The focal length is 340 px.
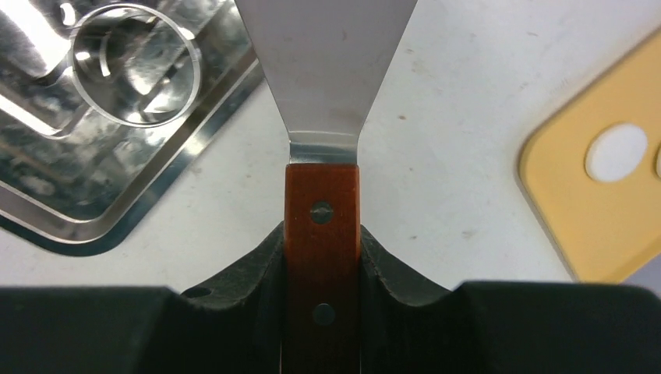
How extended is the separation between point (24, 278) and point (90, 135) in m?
0.119

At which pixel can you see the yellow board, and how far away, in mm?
(577, 218), 316 mm

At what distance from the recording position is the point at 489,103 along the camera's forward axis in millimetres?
259

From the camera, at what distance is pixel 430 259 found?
30.4 cm

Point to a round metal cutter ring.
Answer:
(137, 66)

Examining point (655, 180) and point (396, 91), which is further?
point (655, 180)

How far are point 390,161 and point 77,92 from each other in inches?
8.24

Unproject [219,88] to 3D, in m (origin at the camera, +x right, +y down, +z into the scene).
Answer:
(-0.068, -0.062, 0.212)

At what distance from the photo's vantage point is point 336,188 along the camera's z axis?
11.0 centimetres

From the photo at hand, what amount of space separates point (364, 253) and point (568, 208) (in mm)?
295

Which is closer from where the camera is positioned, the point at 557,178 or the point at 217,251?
the point at 217,251

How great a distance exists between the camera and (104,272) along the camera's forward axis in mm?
245

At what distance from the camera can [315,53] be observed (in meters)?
0.110

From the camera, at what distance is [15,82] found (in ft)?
0.620

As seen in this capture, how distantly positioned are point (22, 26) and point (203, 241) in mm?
163

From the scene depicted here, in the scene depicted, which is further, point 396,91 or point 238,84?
point 396,91

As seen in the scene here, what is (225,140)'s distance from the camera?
22.8cm

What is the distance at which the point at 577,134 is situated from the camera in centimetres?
28.3

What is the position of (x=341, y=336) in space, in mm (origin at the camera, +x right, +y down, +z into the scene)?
(4, 45, 101)
